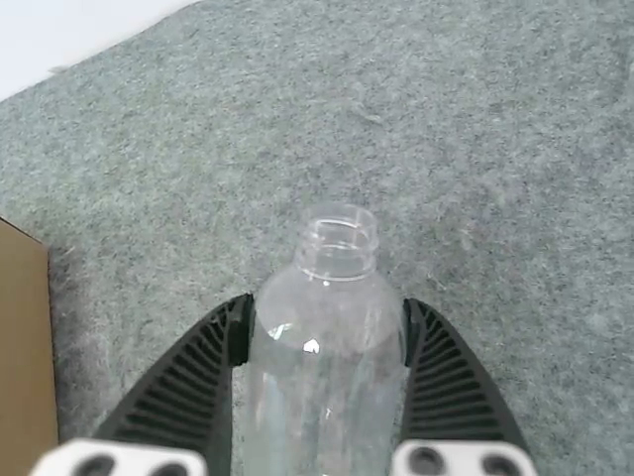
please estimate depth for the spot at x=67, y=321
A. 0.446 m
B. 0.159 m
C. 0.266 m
C

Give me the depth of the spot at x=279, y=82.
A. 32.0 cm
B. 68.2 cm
A

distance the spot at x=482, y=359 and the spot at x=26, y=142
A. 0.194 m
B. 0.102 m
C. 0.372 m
C

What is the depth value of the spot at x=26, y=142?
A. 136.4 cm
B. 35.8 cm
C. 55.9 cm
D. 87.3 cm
B

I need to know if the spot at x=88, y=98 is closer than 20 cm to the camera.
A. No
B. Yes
A

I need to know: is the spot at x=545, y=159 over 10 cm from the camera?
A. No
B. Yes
B

